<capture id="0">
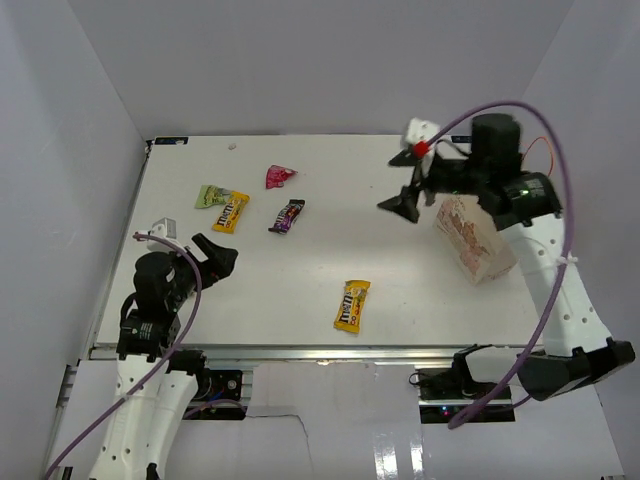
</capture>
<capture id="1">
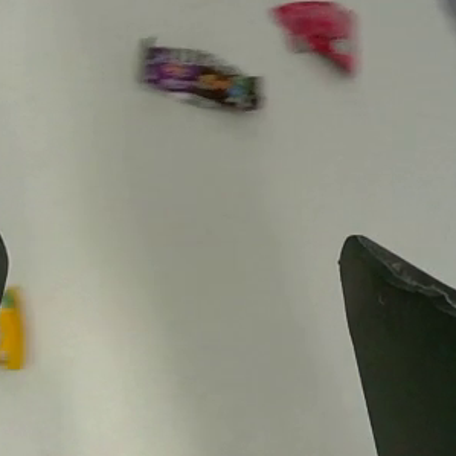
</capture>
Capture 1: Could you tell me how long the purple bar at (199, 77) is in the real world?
Roughly 11.9 centimeters at its longest.
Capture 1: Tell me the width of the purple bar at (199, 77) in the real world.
About 4.5 centimeters.
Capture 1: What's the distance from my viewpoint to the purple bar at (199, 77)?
It's about 56.2 centimeters away.
